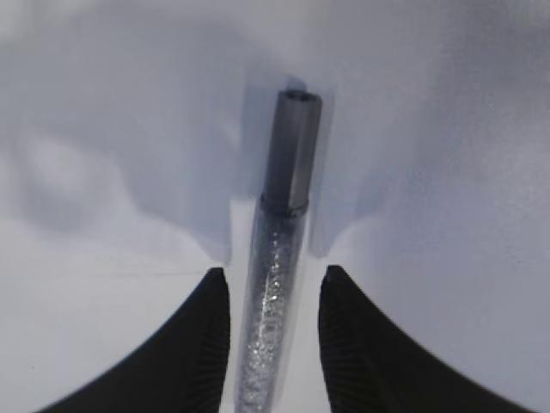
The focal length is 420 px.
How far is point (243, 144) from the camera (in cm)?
11.9
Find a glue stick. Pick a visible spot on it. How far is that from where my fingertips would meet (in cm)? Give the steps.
Where the fingertips would meet: pixel (272, 278), depth: about 12.1 cm
Glue stick: pixel (273, 319), depth: about 13.8 cm
Ahead = object depth - fingertip depth = 13.8 - 12.1 = 1.7 cm
Right of the fingertips: about 0.0 cm
Down from the fingertips: about 1.7 cm
Total distance = sqrt(ahead^2 + right^2 + down^2) = sqrt(1.7^2 + 0.0^2 + 1.7^2) = 2.4 cm
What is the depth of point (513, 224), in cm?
13.3
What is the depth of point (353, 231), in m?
0.13
